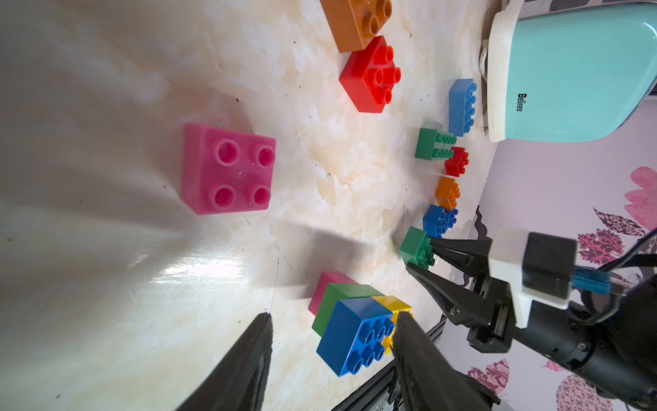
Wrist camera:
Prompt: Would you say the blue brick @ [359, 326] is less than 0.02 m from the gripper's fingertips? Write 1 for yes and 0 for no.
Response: 0

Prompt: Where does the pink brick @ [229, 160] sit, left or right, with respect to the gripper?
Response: left

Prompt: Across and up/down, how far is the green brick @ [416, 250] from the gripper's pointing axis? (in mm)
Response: 94 to the right; 75 down

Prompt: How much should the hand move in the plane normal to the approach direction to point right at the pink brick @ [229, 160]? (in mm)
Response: 38 to the left; 61 up

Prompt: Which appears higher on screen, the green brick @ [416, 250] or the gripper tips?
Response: the green brick @ [416, 250]

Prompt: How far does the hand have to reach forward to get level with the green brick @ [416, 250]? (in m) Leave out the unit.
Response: 0.138

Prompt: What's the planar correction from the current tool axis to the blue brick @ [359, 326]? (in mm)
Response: 15 to the right; 25 down

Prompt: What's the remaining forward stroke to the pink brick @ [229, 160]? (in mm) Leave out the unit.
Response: 20

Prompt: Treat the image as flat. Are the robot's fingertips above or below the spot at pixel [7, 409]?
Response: above

